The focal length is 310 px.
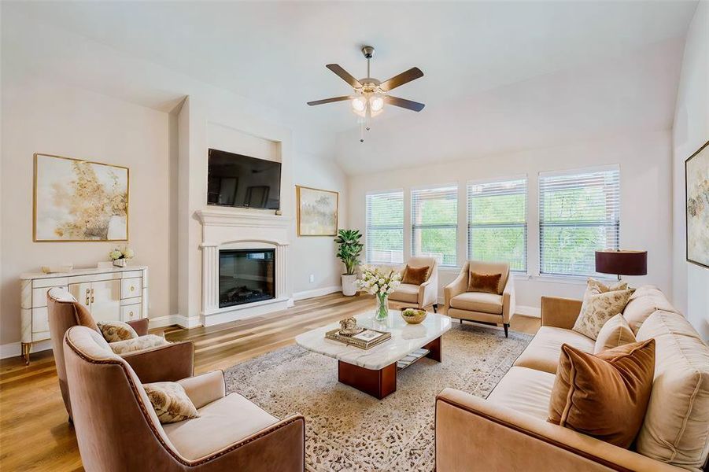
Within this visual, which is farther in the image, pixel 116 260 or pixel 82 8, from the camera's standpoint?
pixel 116 260

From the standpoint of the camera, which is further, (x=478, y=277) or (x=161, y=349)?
(x=478, y=277)

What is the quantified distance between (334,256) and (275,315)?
230 centimetres

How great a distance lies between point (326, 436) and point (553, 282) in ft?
13.9

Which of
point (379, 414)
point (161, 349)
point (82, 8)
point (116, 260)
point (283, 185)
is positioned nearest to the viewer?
point (161, 349)

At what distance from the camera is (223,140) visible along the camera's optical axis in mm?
4812

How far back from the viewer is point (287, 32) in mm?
3248

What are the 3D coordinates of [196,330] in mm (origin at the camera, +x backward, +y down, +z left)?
(-4211, 1278, 2132)

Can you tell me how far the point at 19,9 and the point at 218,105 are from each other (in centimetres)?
199

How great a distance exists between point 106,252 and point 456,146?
541 cm

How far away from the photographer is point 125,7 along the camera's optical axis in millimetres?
2908

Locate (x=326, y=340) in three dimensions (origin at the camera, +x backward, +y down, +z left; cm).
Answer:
(-261, 87, 23)

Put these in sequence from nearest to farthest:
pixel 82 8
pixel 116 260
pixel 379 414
pixel 379 414 < pixel 82 8 < pixel 116 260

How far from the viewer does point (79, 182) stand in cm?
373

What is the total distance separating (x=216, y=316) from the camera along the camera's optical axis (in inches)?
177

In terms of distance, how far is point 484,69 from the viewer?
3.78 metres

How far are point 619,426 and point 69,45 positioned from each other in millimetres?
5219

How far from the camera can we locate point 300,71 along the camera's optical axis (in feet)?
13.0

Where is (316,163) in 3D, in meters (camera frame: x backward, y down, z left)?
(-6.58, -1.53, 0.80)

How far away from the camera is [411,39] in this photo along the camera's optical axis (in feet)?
10.7

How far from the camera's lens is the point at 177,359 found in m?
1.84

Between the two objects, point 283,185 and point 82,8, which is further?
point 283,185

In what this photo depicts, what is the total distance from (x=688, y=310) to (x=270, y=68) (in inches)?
214
